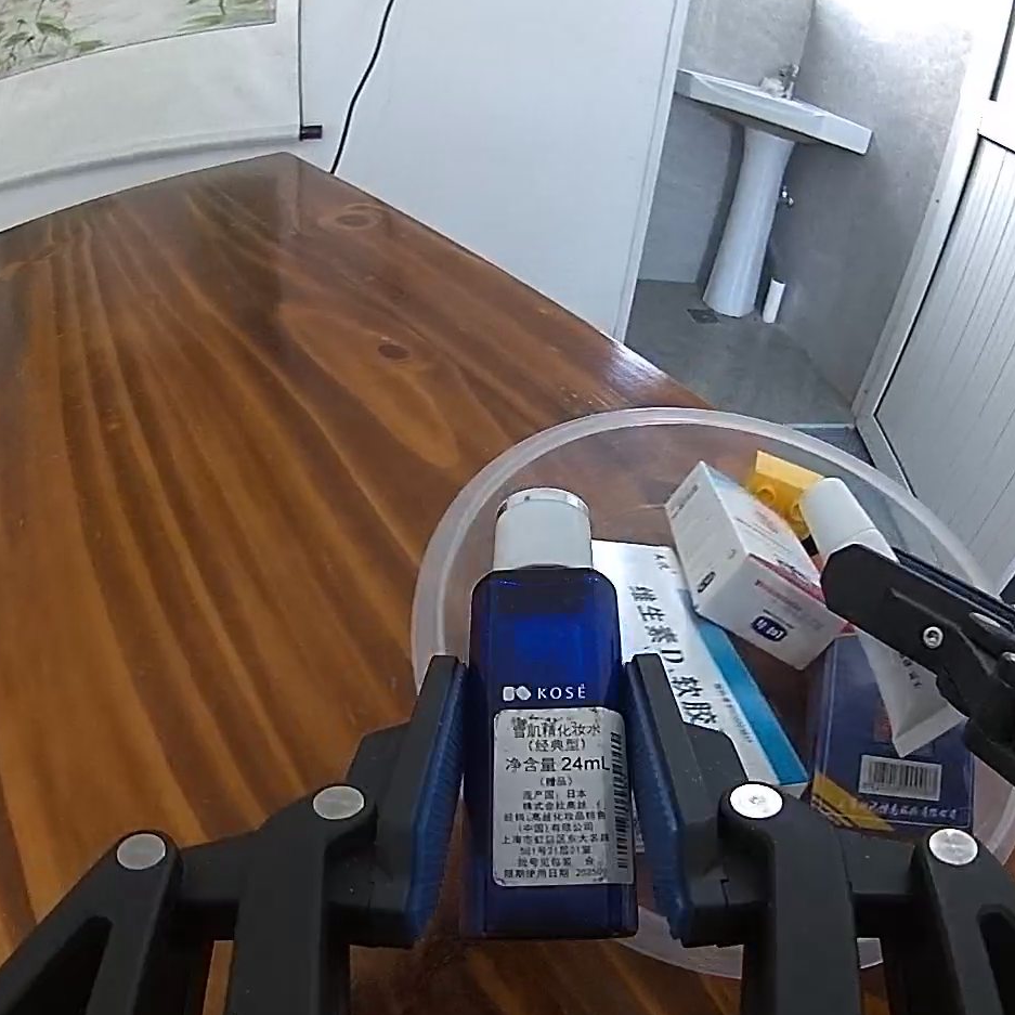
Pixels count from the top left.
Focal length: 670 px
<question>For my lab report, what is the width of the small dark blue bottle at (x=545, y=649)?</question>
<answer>2.4cm</answer>
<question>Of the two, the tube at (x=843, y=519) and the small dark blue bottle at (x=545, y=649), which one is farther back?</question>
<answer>the tube</answer>
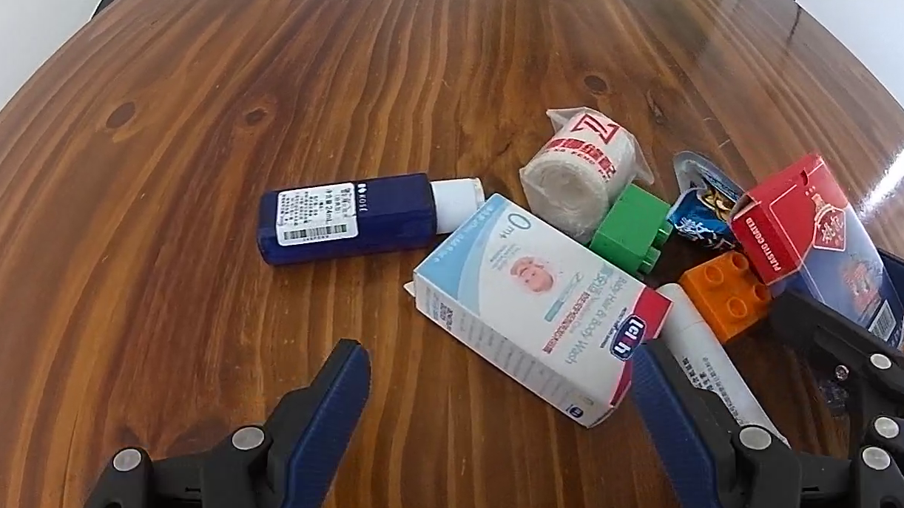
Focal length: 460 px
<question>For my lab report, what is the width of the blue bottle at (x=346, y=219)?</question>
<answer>2.7cm</answer>
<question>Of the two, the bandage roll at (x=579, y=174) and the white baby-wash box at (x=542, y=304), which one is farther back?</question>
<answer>the bandage roll</answer>
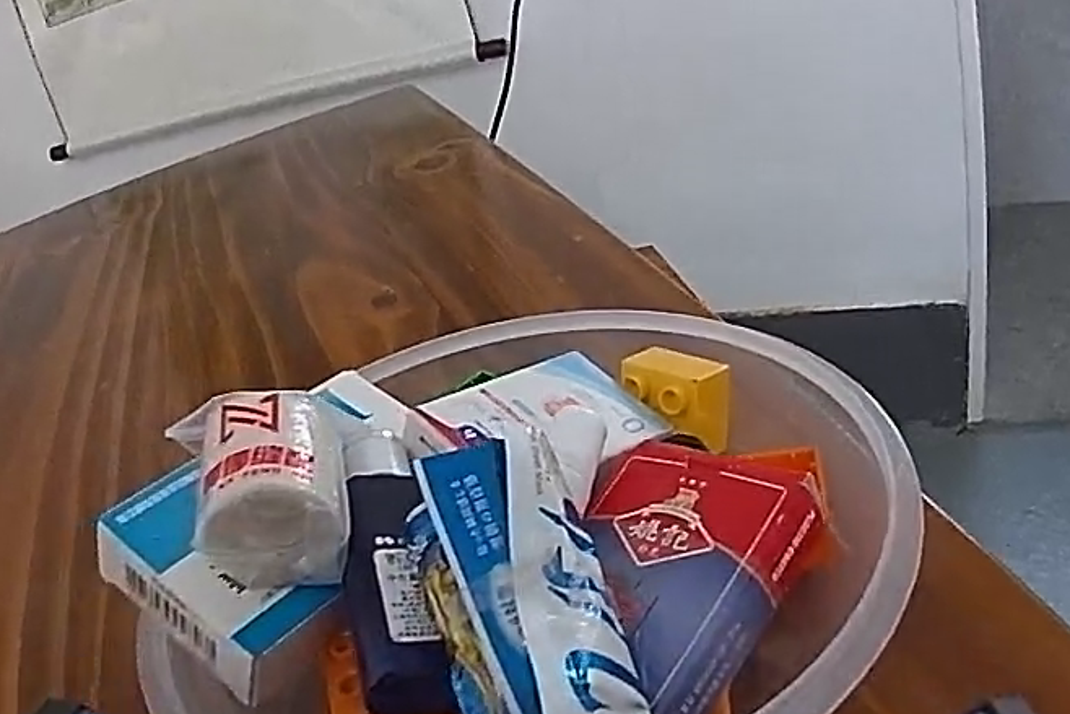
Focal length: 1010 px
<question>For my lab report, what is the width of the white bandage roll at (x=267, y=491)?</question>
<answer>3.6cm</answer>
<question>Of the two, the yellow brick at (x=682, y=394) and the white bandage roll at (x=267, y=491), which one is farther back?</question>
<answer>the yellow brick</answer>
